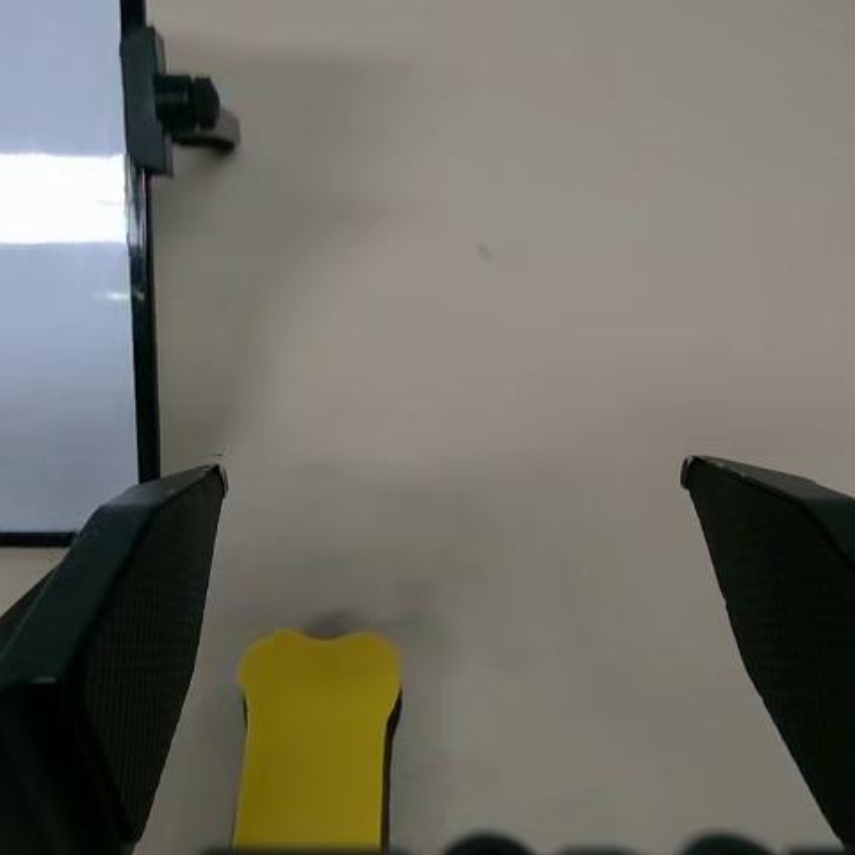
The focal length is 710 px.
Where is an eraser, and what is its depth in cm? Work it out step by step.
Pixel: (319, 740)
Endpoints: (245, 740), (393, 746)
Size in the image = sqrt((393 - 245)^2 + (746 - 740)^2) = 148 px
Real size ≈ 3.1 cm
Depth = focal length * real size / size in the image = 710 * 3.1 / 148 = 14.9 cm
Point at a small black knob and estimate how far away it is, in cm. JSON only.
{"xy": [184, 107], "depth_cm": 15.1}
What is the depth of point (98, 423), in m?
0.165
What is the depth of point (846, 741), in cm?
6.8
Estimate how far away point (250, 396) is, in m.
0.186
